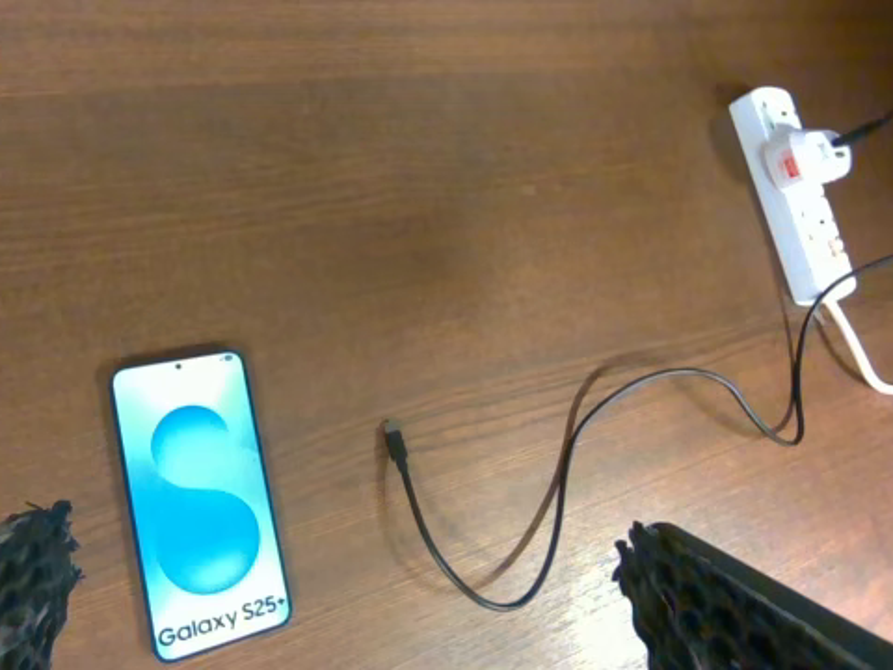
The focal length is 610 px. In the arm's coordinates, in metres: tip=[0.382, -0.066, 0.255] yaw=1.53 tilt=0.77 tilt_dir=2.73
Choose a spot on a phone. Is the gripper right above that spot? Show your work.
Phone: pixel (199, 501)
Where the gripper would land: (201, 504)
Offset right in the image ≈ -0.001 m
Offset up in the image ≈ 0.002 m
Image right, in the arm's axes = (cos(yaw), sin(yaw)) = (cos(1.53), sin(1.53)) = (0.041, 0.999)
Image up, in the arm's axes = (-sin(yaw), cos(yaw)) = (-0.999, 0.041)
Move = offset right · image right + offset up · image up = -0.001 · (0.041, 0.999) + 0.002 · (-0.999, 0.041) = (-0.002, -0.001) m
Goal = tip + move = (0.382, -0.066) + (-0.002, -0.001) = (0.380, -0.067) m
Distance to move = √((-0.002)² + (-0.001)²) = 0.002 m
Lined up (within 0.02 m)? 0.002 < 0.02, so yes
